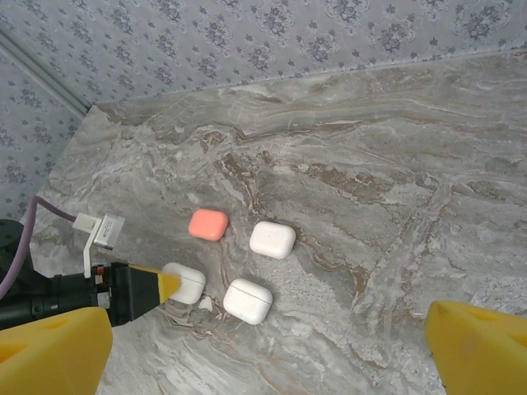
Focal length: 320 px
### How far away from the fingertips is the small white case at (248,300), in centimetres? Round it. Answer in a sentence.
The straight-line distance between the gripper tips and the small white case at (248,300) is 30 cm.

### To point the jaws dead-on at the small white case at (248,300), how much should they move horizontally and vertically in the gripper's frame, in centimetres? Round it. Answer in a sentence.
The alignment correction needed for the small white case at (248,300) in the gripper's frame is 2 cm left and 20 cm down.

